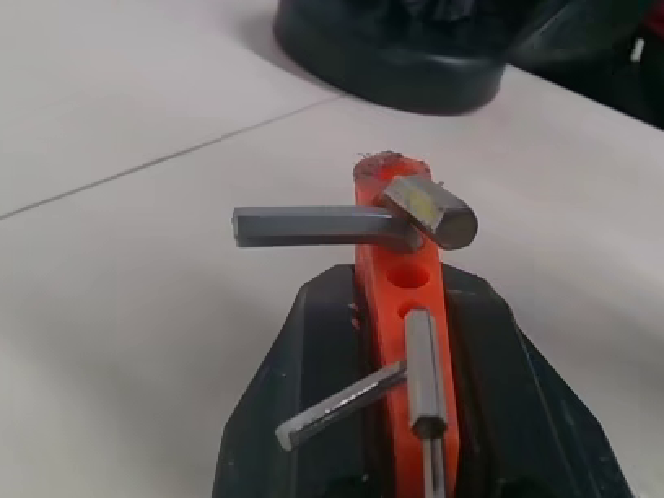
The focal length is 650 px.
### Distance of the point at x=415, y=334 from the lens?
Approximately 6.8 centimetres

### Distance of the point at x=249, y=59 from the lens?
Approximately 44.8 centimetres

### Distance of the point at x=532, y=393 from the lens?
Approximately 6.6 centimetres

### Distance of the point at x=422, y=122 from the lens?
Approximately 44.5 centimetres

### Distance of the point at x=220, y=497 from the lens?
Approximately 6.0 centimetres

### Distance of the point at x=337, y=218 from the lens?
Approximately 7.5 centimetres

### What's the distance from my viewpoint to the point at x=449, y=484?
Approximately 6.3 centimetres

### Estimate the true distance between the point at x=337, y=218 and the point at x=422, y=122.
Approximately 38.5 centimetres

